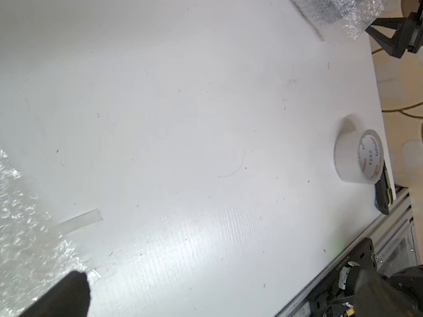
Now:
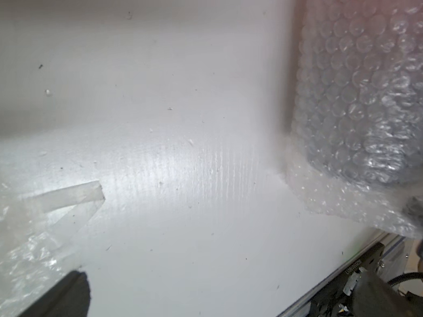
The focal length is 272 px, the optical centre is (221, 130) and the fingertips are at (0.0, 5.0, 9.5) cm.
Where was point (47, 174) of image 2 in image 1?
[66, 208]
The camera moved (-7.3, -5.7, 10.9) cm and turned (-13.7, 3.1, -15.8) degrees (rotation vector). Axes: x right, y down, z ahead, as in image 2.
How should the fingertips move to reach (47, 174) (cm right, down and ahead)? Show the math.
Same point in image 1: (66, 208)
Lens distortion: small, but non-square pixels can throw off triangulation
Depth by eye ≈ 13.9 cm
Right of the camera = (x - centre x) × depth / focal length = (47 - 221) × 13.9 / 272 = -8.9 cm
Down from the camera = (y - centre y) × depth / focal length = (174 - 130) × 13.9 / 272 = 2.2 cm
Offset = (right, down, depth) - fingertips = (-8.9, 2.2, 13.9) - (0.0, 5.0, 9.5) = (-8.9, -2.8, 4.4) cm
Would closing now pinch that exact spot? no
